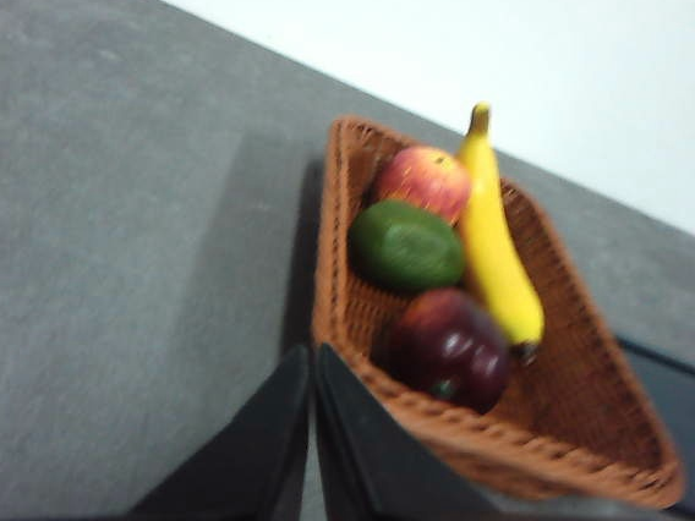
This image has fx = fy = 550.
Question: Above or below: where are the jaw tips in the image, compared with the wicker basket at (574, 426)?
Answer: Above.

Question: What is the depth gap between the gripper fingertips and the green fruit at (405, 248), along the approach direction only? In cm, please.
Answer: 21.7 centimeters.

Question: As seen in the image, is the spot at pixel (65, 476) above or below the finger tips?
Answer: Below.

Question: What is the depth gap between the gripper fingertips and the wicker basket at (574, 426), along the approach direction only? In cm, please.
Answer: 15.3 centimeters.

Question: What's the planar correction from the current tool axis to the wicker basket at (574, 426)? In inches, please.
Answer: Right by 5.8 inches / down by 5.8 inches.

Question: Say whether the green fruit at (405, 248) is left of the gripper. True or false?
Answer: False.

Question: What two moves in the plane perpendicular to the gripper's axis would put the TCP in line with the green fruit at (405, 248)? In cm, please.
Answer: Right by 5.7 centimeters / down by 6.3 centimeters.

